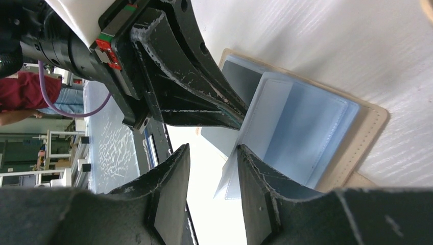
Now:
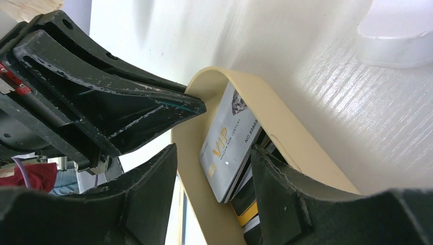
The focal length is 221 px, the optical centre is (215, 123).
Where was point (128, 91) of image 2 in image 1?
moved
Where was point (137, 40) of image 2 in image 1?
out of view
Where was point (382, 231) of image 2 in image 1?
on the gripper
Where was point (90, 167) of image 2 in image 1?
moved
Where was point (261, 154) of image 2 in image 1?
on the gripper
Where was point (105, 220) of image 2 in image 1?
on the gripper
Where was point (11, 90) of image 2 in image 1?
moved
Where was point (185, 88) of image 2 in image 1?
moved
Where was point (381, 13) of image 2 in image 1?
out of view
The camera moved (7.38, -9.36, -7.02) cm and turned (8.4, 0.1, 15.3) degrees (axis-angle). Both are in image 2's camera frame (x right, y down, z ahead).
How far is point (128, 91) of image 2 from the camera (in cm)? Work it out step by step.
In image 1: it moved, so can't triangulate
Depth ≈ 15.0 cm
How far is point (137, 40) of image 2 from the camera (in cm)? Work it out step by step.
In image 1: out of view, so can't triangulate
Depth ≈ 36.3 cm
